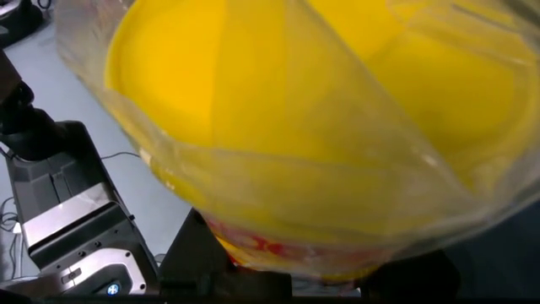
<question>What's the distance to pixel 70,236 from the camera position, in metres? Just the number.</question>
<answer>0.478</answer>
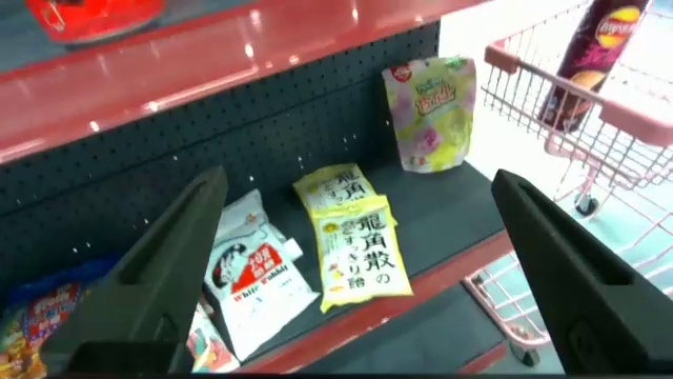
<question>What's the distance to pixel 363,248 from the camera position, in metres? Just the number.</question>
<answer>0.535</answer>
